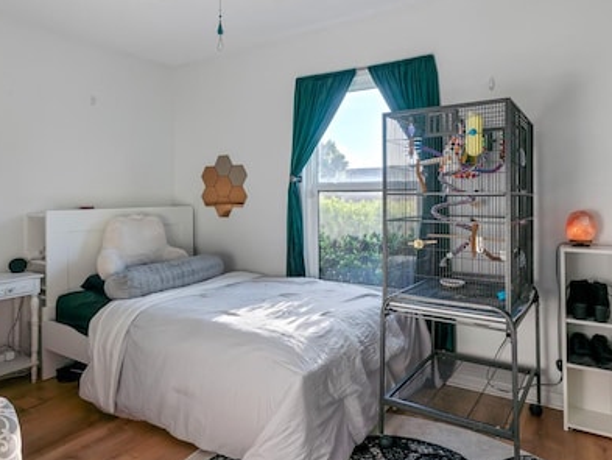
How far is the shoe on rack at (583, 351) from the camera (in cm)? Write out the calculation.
Endpoints: (581, 332), (581, 365)
Real span: about 16.8 cm
Apparent span = 365 - 332 = 33 px
Focal length: about 460 px
Depth = focal length * real span / apparent span = 460 * 16.8 / 33 = 234.2 cm
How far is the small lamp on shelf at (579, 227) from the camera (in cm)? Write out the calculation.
Endpoints: (582, 209), (582, 246)
Real span: about 18.9 cm
Apparent span = 246 - 209 = 37 px
Depth = focal length * real span / apparent span = 460 * 18.9 / 37 = 235.0 cm
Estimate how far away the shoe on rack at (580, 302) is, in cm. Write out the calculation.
Endpoints: (577, 279), (578, 319)
Real span: about 20.0 cm
Apparent span = sqrt((578 - 577)^2 + (319 - 279)^2) = 40 px
Depth = focal length * real span / apparent span = 460 * 20.0 / 40 = 230.0 cm
